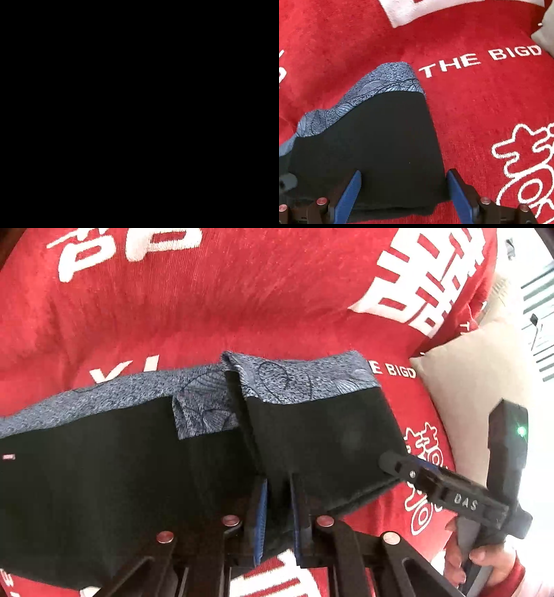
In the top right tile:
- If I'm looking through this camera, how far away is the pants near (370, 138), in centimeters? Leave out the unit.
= 12.9
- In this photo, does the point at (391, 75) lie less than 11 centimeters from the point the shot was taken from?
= no
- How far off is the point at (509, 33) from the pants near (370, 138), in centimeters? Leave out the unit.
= 29.6
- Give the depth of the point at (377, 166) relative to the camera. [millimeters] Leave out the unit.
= 114
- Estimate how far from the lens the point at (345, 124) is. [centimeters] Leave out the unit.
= 14.8
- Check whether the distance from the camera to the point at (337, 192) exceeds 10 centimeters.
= no
